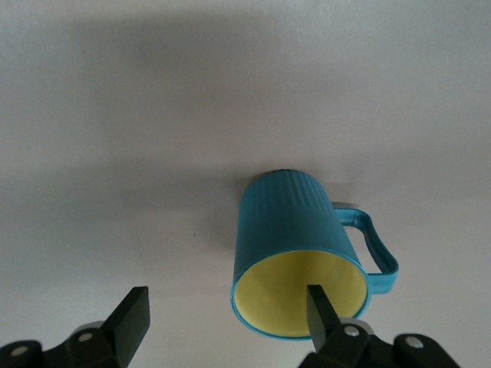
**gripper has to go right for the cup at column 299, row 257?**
yes

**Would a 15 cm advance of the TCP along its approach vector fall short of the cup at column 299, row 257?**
no

